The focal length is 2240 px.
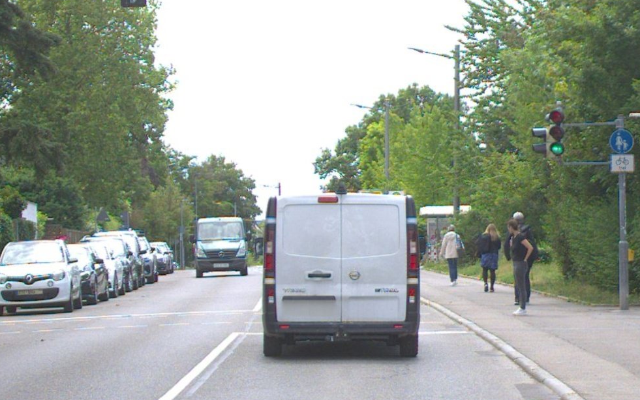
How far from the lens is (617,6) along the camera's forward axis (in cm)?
4250

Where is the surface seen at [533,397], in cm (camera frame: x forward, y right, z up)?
(1970, 190, -173)

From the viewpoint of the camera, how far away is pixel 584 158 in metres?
47.4

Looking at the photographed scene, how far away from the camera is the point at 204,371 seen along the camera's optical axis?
23117mm

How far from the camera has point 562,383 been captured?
21320 millimetres

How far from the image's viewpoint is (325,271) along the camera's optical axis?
82.9 feet

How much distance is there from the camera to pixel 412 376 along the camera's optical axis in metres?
22.4

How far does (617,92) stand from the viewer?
43.2 meters

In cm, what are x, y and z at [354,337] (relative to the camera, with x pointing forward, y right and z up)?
(2521, 39, -154)

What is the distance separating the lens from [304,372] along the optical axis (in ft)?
76.1

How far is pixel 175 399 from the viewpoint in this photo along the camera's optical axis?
765 inches
